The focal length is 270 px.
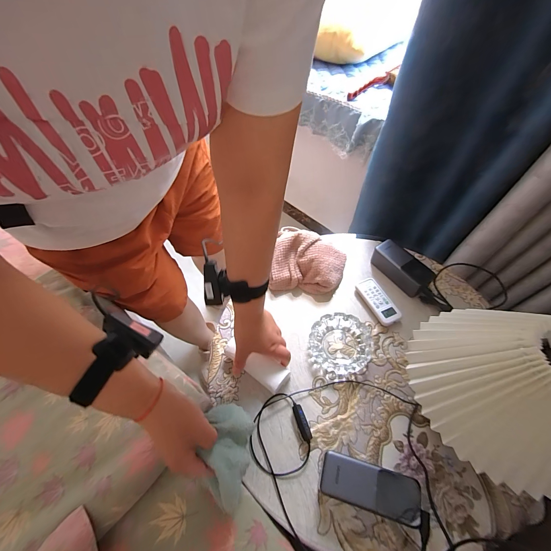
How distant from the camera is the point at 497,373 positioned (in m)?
0.288

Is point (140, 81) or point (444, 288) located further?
point (444, 288)

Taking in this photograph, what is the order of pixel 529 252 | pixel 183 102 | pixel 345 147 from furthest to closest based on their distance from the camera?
1. pixel 345 147
2. pixel 529 252
3. pixel 183 102

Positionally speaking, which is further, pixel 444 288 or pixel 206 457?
pixel 444 288

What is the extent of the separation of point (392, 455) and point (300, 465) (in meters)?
0.148

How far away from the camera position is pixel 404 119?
57.9 centimetres

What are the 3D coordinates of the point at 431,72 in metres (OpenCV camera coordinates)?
(0.288, -0.373, 0.495)

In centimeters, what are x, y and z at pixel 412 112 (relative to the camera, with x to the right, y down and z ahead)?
(28.5, -34.1, 56.1)

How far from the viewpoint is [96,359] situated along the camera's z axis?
267 mm

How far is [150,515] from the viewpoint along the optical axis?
0.376m

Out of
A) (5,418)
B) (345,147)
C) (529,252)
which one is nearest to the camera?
(5,418)

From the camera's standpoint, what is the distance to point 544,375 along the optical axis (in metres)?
0.252

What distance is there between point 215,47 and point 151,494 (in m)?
0.531

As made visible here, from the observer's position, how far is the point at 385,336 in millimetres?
541

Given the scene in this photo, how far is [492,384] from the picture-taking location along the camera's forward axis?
29.0 centimetres

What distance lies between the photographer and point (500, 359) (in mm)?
289

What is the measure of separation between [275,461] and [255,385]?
124 millimetres

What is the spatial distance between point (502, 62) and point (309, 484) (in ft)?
2.625

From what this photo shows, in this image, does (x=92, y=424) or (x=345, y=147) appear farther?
(x=345, y=147)

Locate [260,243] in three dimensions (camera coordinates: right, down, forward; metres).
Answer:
(-0.018, -0.039, 0.329)

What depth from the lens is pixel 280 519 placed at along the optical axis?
39.5 cm

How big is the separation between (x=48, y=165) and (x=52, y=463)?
43.5 centimetres

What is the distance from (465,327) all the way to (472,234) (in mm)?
387
